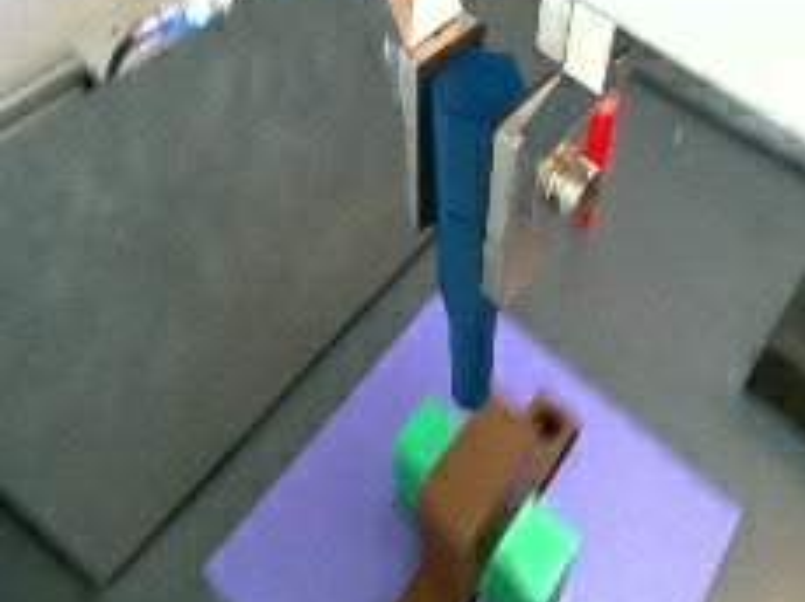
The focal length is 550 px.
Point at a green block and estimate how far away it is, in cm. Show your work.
Position in the image: (523, 579)
Opposite edges: (493, 554), (562, 588)
Size in pixels = √((562 - 493)² + (588 - 554)²) = 77 px
Physical size ≈ 3.6 cm
Depth = focal length · physical size / size in pixels = 550 · 3.6 / 77 = 25.7 cm
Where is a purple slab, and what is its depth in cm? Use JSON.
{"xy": [323, 554], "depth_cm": 32.4}
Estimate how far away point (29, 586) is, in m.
0.318
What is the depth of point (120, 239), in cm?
37.1
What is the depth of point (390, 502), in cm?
33.9
